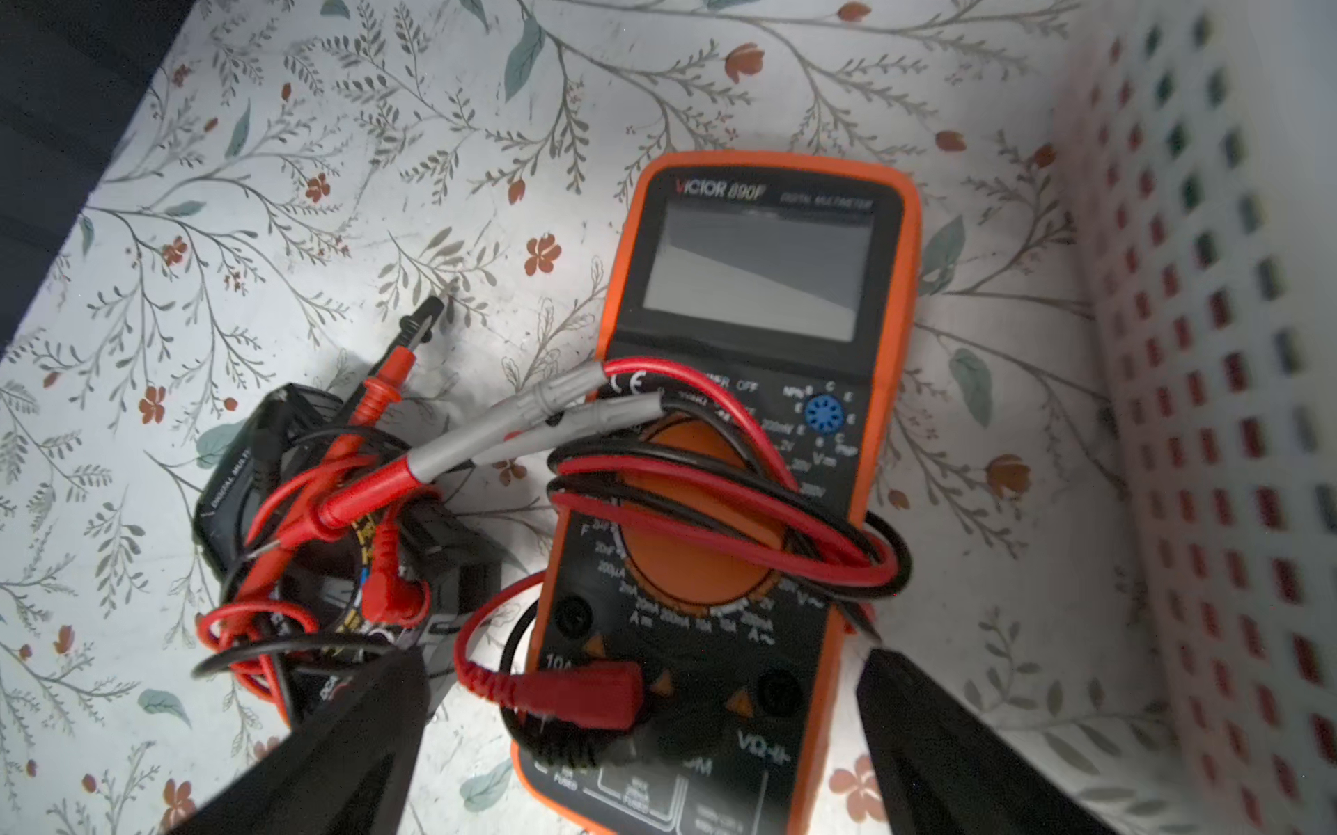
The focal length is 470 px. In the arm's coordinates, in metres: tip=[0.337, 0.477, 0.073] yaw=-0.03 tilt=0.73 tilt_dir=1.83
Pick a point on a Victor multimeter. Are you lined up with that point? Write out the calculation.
Victor multimeter: at (760, 273)
Where the gripper would land if it went straight down: (672, 655)
Offset right in the image ~ 0.024 m
Offset up in the image ~ 0.092 m
Image right, in the arm's axes = (cos(yaw), sin(yaw)) = (cos(-0.03), sin(-0.03)) = (1.000, -0.030)
Image up, in the arm's axes = (-sin(yaw), cos(yaw)) = (0.030, 1.000)
Move = offset right * image right + offset up * image up = 0.024 * (1.000, -0.030) + 0.092 * (0.030, 1.000) = (0.027, 0.091) m
Goal = tip + move = (0.337, 0.477) + (0.027, 0.091) = (0.364, 0.568) m
Length of the move = sqrt(0.027**2 + 0.091**2) = 0.095 m
Lined up (within 0.02 m)? 0.095 >= 0.02, so no
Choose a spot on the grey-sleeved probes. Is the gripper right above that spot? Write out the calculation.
Grey-sleeved probes: at (505, 426)
Where the gripper would land if it went straight down: (672, 655)
Offset right in the image ~ -0.046 m
Offset up in the image ~ 0.054 m
Image right, in the arm's axes = (cos(yaw), sin(yaw)) = (cos(-0.03), sin(-0.03)) = (1.000, -0.030)
Image up, in the arm's axes = (-sin(yaw), cos(yaw)) = (0.030, 1.000)
Move = offset right * image right + offset up * image up = -0.046 * (1.000, -0.030) + 0.054 * (0.030, 1.000) = (-0.044, 0.055) m
Goal = tip + move = (0.337, 0.477) + (-0.044, 0.055) = (0.293, 0.532) m
Length of the move = sqrt((-0.044)**2 + 0.055**2) = 0.070 m
Lined up (within 0.02 m)? 0.070 >= 0.02, so no
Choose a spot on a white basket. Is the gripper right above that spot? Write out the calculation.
White basket: at (1193, 361)
Where the gripper would land if it went straight down: (672, 655)
Offset right in the image ~ 0.114 m
Offset up in the image ~ 0.061 m
Image right, in the arm's axes = (cos(yaw), sin(yaw)) = (cos(-0.03), sin(-0.03)) = (1.000, -0.030)
Image up, in the arm's axes = (-sin(yaw), cos(yaw)) = (0.030, 1.000)
Move = offset right * image right + offset up * image up = 0.114 * (1.000, -0.030) + 0.061 * (0.030, 1.000) = (0.116, 0.058) m
Goal = tip + move = (0.337, 0.477) + (0.116, 0.058) = (0.453, 0.535) m
Length of the move = sqrt(0.116**2 + 0.058**2) = 0.130 m
Lined up (within 0.02 m)? 0.130 >= 0.02, so no
